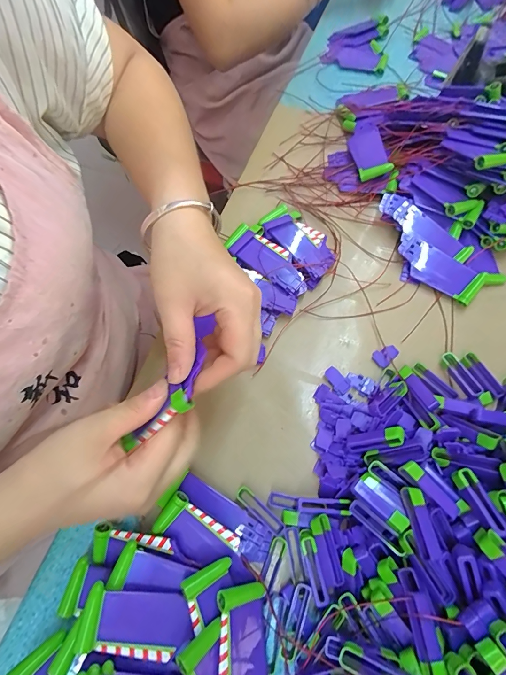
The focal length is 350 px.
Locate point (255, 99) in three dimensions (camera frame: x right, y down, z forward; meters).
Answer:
(0.006, -0.475, 0.706)

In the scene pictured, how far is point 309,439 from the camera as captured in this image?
0.318 m

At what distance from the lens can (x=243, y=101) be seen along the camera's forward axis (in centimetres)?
71.2

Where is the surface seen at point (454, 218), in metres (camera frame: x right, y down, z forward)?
(0.215, -0.127, 0.375)

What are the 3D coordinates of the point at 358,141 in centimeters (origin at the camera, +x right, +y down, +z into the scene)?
(13.2, -24.3, 43.8)

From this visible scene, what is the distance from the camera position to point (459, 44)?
0.516 m

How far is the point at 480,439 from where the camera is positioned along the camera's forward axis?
273 mm

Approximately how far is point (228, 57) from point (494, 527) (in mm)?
686

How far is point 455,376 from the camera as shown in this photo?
32.1 centimetres

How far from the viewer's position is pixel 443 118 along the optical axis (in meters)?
0.402

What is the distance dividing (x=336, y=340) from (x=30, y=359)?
26.2 centimetres

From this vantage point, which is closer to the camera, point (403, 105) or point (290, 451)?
point (290, 451)

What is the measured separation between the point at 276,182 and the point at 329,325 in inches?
8.03

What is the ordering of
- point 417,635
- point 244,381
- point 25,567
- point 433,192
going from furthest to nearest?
point 25,567 > point 433,192 > point 244,381 > point 417,635

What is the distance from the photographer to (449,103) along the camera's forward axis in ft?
1.346

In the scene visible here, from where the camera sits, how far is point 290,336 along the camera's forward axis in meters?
0.358

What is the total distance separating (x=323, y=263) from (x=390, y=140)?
0.192m

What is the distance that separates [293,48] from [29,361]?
0.935 meters

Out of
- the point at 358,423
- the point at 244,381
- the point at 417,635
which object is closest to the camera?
the point at 417,635

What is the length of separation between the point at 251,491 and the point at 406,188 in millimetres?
358

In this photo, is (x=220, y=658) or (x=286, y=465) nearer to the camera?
(x=220, y=658)

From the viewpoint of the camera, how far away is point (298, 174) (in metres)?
0.445

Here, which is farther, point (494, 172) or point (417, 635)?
point (494, 172)
